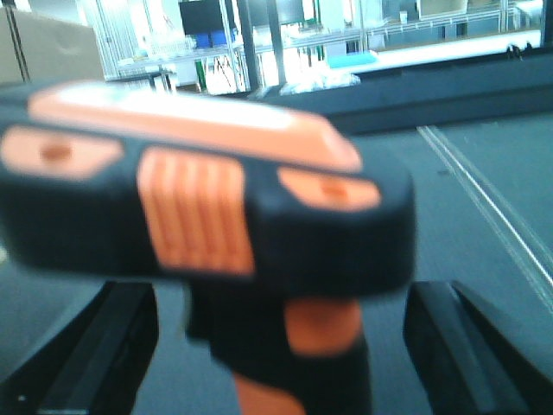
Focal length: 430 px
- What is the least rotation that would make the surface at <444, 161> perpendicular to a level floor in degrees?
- 90°
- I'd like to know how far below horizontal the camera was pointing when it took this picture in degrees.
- 23°
